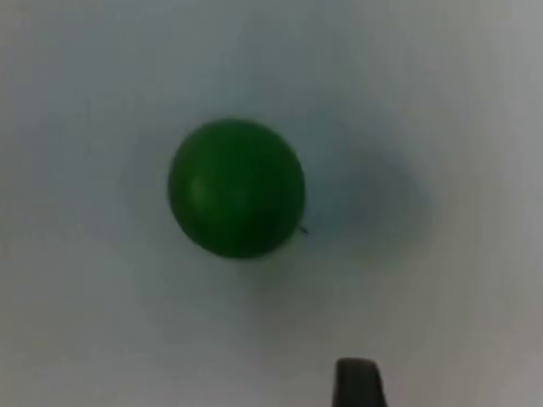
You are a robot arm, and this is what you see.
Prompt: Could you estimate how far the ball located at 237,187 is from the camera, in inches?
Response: 8.0

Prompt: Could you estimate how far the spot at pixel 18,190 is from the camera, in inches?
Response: 10.2

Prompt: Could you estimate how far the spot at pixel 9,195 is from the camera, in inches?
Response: 10.3

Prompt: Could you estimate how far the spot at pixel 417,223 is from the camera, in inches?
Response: 9.1

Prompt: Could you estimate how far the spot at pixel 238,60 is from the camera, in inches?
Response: 9.6

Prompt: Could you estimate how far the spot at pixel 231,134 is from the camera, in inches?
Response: 8.2

